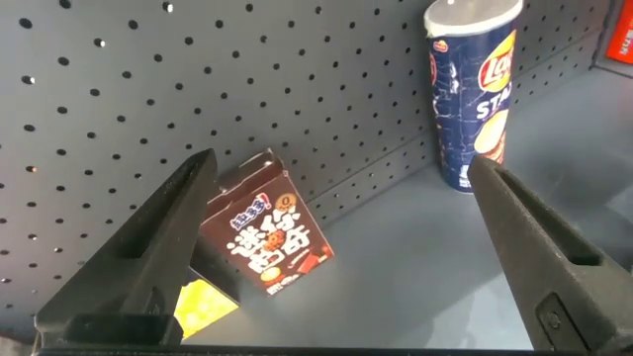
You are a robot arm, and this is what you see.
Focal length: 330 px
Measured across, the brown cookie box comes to 9.0 cm.
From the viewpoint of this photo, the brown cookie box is 30.7 cm away.
